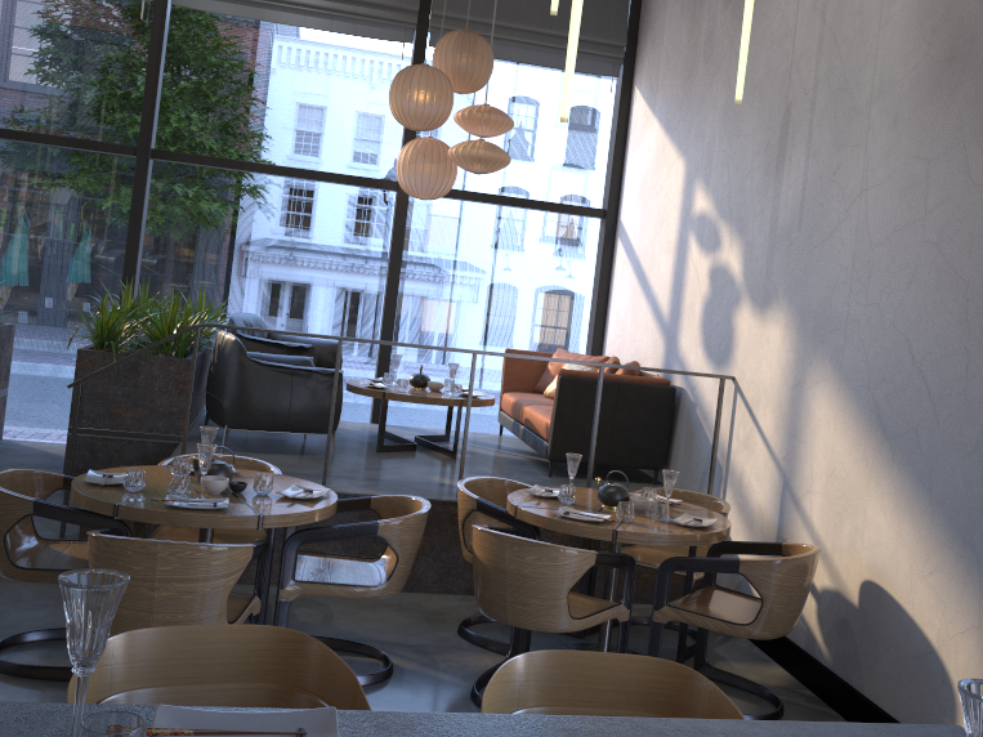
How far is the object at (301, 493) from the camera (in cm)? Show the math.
Endpoints: (278, 492), (329, 494)
Actual size ≈ 22.2 cm
Apparent size = sqrt((329 - 278)^2 + (494 - 492)^2) = 51 px
Focal length ≈ 1140 px
Depth = focal length * actual size / apparent size = 1140 * 22.2 / 51 = 496.2 cm
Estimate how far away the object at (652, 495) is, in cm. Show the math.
Endpoints: (635, 506), (684, 500)
Actual size ≈ 25.4 cm
Apparent size = sqrt((684 - 635)^2 + (506 - 500)^2) = 49 px
Depth = focal length * actual size / apparent size = 1140 * 25.4 / 49 = 590.9 cm
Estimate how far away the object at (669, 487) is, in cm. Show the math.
Endpoints: (677, 471), (667, 520)
Actual size ≈ 24.2 cm
Apparent size = sqrt((677 - 667)^2 + (520 - 471)^2) = 50 px
Depth = focal length * actual size / apparent size = 1140 * 24.2 / 50 = 551.8 cm
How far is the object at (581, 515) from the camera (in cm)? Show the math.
Endpoints: (556, 511), (610, 520)
Actual size ≈ 24.7 cm
Apparent size = sqrt((610 - 556)^2 + (520 - 511)^2) = 55 px
Depth = focal length * actual size / apparent size = 1140 * 24.7 / 55 = 512.0 cm
